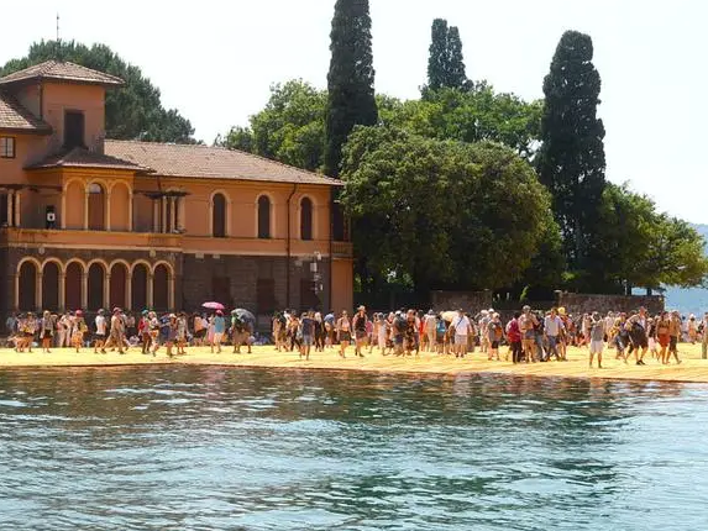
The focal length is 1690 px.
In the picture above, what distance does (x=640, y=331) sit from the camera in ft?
163

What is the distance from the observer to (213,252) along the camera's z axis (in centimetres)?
7267

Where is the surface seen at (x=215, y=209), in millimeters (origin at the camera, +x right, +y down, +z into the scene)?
(-6004, -2439, 73210)

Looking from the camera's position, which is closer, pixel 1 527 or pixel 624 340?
pixel 1 527

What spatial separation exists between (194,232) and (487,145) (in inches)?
583

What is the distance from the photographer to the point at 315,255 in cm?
7463

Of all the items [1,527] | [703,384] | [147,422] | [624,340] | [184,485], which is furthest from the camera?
[624,340]

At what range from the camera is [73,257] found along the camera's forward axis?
67125 millimetres

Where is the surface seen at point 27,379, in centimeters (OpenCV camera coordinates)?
(-872, 306, 4496)

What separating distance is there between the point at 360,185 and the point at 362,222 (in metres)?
3.02

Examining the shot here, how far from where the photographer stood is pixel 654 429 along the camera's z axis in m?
31.7

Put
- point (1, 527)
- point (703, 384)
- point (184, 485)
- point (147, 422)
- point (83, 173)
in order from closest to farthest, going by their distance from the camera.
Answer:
point (1, 527)
point (184, 485)
point (147, 422)
point (703, 384)
point (83, 173)

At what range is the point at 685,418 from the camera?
3386cm

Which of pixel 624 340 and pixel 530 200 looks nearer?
pixel 624 340

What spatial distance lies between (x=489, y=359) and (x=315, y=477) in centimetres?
2832

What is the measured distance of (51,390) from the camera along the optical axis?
40.7 metres

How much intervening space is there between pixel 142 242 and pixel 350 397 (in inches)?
1234

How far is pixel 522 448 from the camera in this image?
92.9ft

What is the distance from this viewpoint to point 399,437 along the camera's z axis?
2992 cm

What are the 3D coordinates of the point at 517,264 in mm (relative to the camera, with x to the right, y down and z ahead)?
(7116, -30, 74287)

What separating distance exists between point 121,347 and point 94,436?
27.8 meters

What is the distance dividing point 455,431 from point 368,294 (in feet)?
155

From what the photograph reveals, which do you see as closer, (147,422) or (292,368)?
(147,422)
